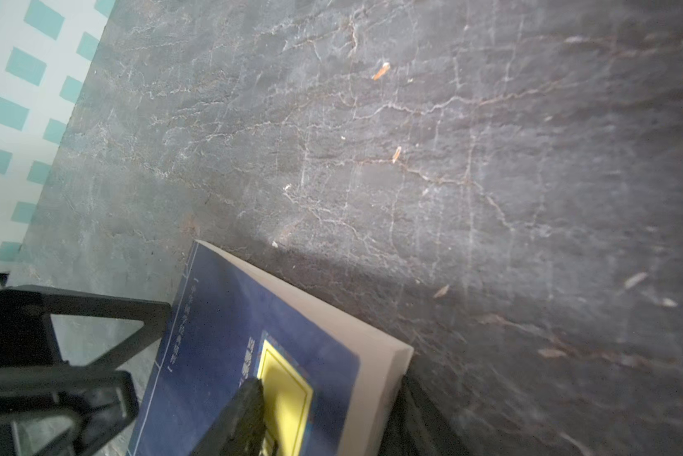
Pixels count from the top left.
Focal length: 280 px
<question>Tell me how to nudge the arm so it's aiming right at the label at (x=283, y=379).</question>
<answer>Left 1.5 centimeters, up 0.7 centimeters.</answer>
